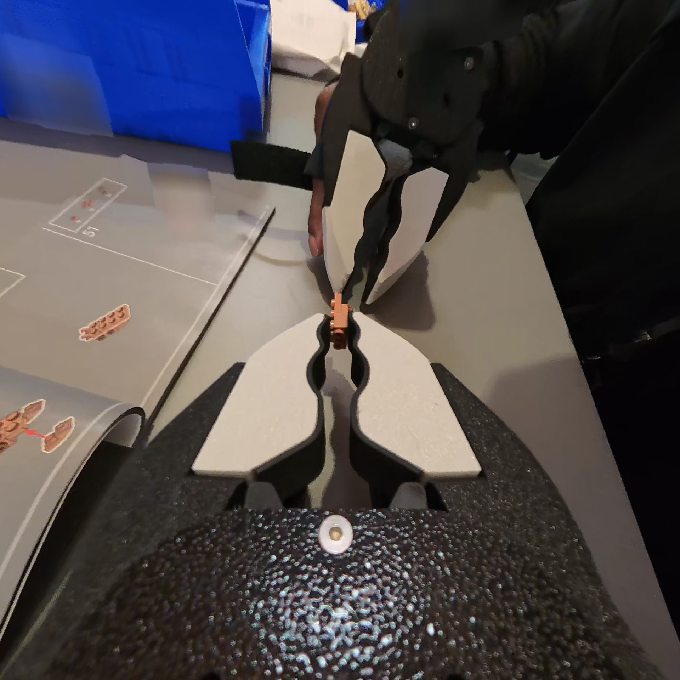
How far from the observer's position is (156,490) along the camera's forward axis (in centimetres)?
5.9

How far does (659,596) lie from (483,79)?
30.1cm

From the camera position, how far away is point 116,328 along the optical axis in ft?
0.53

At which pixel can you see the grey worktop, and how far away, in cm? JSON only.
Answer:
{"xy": [478, 331], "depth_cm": 22.2}

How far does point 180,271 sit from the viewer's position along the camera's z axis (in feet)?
0.62

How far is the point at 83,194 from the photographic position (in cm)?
20.3

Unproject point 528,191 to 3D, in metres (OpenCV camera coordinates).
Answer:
(0.240, -0.190, 0.364)

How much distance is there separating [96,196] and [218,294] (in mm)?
122

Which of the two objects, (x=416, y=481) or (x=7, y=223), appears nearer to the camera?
(x=416, y=481)

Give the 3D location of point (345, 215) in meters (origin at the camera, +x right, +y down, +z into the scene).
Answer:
(0.003, -0.075, 0.170)

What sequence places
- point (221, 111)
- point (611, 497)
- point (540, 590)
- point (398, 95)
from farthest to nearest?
point (221, 111), point (611, 497), point (398, 95), point (540, 590)

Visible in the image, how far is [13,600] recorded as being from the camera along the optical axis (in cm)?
9.6

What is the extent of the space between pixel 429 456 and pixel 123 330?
0.18 meters

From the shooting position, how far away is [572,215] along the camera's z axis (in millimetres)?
258

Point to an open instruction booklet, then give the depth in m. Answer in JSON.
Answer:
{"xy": [110, 279], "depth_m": 0.176}

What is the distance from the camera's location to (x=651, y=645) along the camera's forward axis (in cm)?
14.5

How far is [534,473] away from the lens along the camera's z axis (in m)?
0.06

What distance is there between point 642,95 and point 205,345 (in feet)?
1.22

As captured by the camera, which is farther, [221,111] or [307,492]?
[221,111]

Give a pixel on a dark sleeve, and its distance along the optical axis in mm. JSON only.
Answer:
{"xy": [552, 73], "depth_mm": 289}
